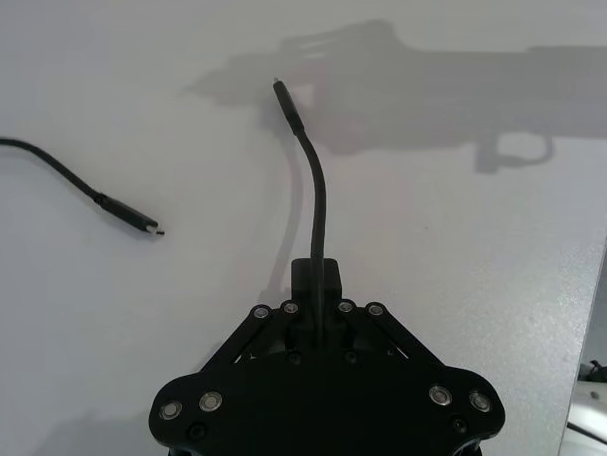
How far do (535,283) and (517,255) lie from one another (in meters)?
0.015

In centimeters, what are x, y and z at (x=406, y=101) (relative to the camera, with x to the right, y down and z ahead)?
(6.2, -7.7, 23.8)

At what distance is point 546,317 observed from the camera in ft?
0.593

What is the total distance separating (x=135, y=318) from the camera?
6.96 inches

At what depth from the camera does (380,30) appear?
0.883ft

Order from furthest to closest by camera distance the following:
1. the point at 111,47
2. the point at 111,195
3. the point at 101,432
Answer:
the point at 111,47 > the point at 111,195 > the point at 101,432

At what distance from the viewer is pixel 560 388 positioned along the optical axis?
0.167 m

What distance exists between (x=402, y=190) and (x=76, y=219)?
169mm

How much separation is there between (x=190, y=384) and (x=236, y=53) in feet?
0.729

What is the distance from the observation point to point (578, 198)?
0.687 feet

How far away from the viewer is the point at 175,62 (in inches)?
10.01

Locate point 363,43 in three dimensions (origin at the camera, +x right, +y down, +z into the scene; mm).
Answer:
(40, -123, 262)

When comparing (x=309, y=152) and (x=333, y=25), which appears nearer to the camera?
(x=309, y=152)

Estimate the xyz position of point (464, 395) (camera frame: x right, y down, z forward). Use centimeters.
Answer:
(4.2, 4.3, 10.1)

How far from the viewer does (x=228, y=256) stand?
192mm

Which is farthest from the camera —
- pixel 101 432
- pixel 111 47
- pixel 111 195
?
pixel 111 47

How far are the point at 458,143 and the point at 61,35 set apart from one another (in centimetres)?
26.7

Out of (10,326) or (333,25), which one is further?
(333,25)

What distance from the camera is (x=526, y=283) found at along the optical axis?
18.8 cm

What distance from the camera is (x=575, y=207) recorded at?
0.207 m

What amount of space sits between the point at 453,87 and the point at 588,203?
10.1 cm

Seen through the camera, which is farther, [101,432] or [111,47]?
[111,47]

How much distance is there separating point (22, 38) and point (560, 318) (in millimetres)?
357
